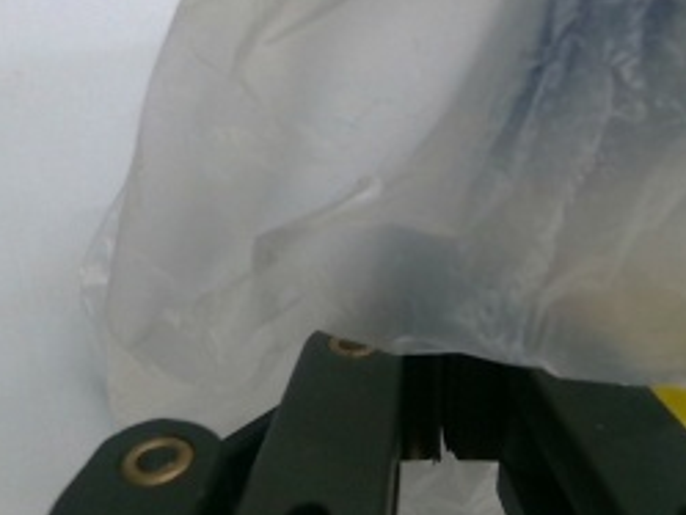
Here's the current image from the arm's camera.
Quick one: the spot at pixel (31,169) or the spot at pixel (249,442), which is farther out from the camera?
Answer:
Probably the spot at pixel (31,169).
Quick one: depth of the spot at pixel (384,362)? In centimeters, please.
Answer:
I'd say 7.5 centimetres.
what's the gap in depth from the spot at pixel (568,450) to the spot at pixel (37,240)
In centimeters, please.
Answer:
15.1 centimetres farther.
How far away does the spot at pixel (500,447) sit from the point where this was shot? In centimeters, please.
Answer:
Around 8.3 centimetres.
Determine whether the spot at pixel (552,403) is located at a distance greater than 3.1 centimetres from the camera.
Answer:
yes
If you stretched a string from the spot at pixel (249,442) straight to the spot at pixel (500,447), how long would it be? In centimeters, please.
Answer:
They're about 3.6 centimetres apart.
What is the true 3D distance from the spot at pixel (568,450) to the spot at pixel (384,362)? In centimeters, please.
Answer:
That's roughly 2.5 centimetres.
